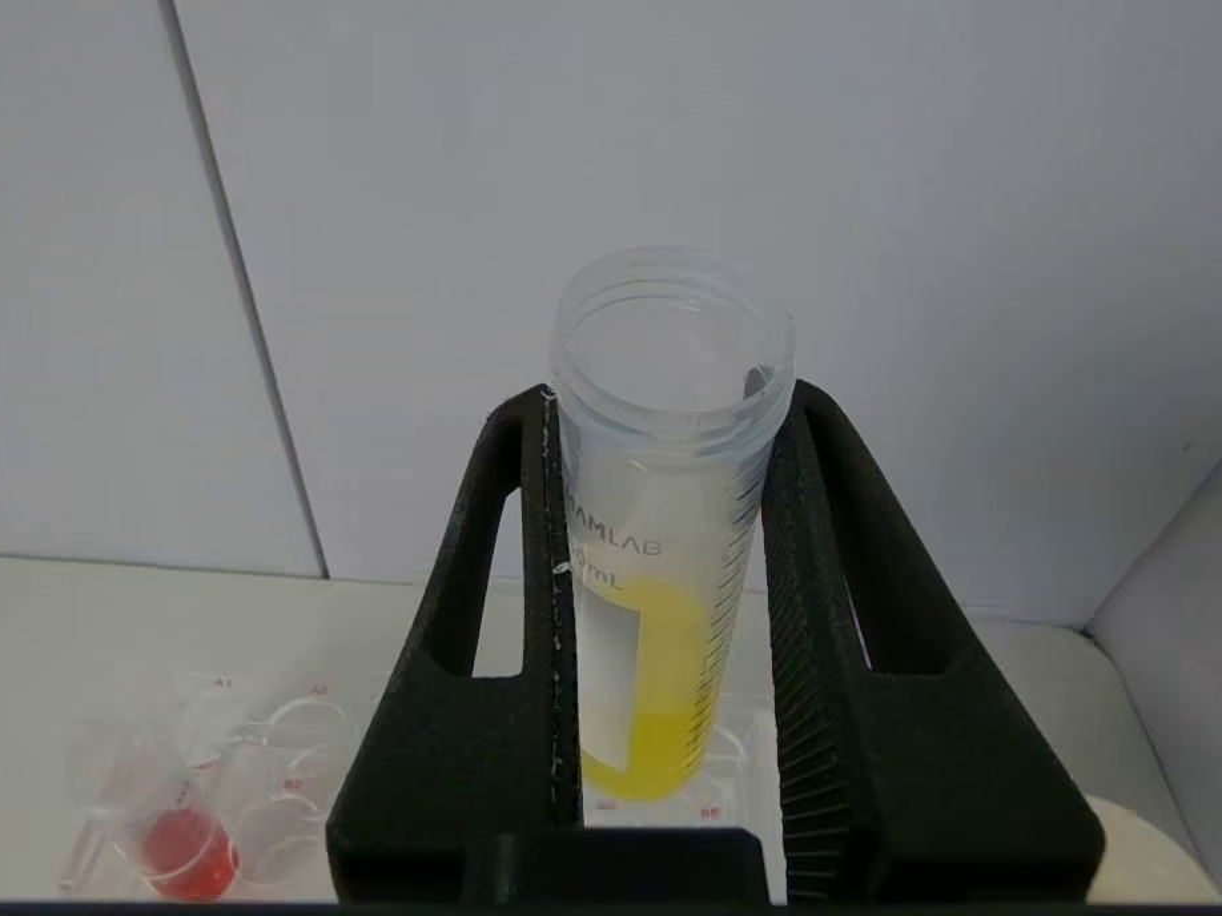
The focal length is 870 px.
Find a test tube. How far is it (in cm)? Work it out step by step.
Pixel: (131, 774)
Edge pixels: (105, 838), (196, 780)
Span in the image = sqrt((196 - 105)^2 + (838 - 780)^2) = 108 px
True span: about 3.7 cm
Distance = focal length * true span / span in the image = 870 * 3.7 / 108 = 29.8 cm
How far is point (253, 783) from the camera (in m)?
0.325
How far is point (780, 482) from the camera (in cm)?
10.8
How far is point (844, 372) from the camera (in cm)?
33.7
